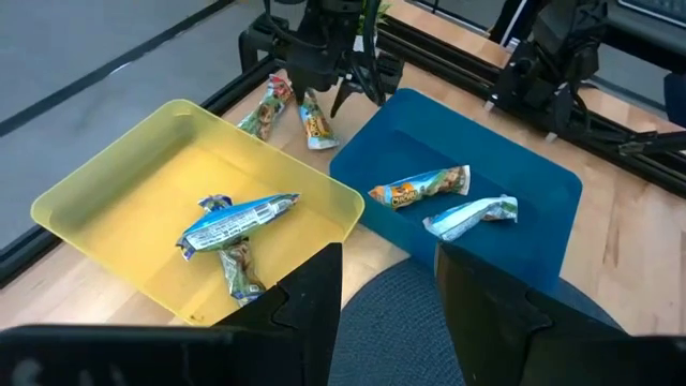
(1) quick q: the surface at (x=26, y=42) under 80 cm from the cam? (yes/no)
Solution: No
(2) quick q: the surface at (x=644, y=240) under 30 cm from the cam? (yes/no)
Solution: No
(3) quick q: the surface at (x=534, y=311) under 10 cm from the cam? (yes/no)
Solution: Yes
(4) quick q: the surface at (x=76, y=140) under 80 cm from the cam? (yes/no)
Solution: No
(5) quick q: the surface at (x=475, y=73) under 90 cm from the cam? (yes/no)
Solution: Yes
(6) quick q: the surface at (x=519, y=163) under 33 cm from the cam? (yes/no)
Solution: No
